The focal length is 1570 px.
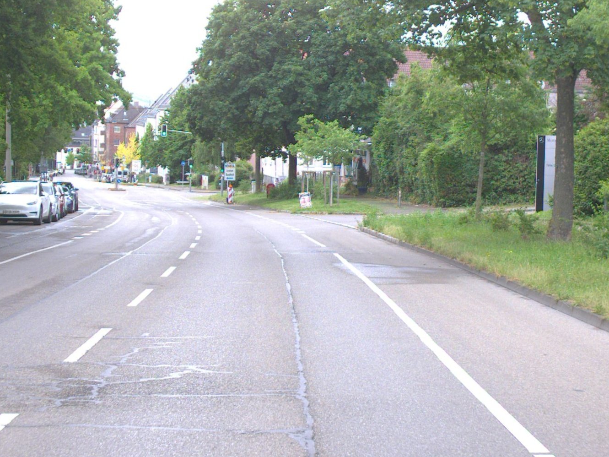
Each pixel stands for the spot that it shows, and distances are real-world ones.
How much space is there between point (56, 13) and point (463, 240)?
15.6 metres

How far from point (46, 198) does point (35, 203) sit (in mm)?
500

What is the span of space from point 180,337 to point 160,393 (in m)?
4.19

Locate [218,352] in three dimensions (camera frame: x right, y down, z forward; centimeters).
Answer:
(-79, 113, 1444)

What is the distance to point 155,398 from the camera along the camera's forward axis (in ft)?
37.2

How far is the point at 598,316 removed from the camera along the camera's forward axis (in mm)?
17900

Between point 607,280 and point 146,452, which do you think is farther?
point 607,280

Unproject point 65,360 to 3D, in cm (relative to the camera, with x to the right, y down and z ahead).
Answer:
(-207, 114, 1365)

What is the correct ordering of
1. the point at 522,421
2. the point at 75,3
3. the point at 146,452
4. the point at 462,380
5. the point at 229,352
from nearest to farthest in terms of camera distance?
the point at 146,452, the point at 522,421, the point at 462,380, the point at 229,352, the point at 75,3

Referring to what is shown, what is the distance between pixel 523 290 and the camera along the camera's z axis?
23153mm

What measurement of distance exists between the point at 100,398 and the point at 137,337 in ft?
14.4

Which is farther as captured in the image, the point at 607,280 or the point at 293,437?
the point at 607,280

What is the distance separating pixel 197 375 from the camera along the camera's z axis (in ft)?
41.6

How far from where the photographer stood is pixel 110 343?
49.6ft

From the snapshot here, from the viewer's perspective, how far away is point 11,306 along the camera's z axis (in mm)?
19343

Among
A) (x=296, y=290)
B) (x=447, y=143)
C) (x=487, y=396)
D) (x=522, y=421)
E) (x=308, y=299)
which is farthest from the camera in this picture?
(x=447, y=143)

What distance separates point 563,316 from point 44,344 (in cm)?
689

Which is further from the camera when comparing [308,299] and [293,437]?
[308,299]

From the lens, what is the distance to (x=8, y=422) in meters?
10.1

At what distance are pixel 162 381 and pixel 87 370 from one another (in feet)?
3.11

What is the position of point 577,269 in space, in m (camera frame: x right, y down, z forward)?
(4.09, 0.62, 23.54)

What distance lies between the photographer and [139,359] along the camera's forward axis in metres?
13.9

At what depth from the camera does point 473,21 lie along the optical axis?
33.5 m
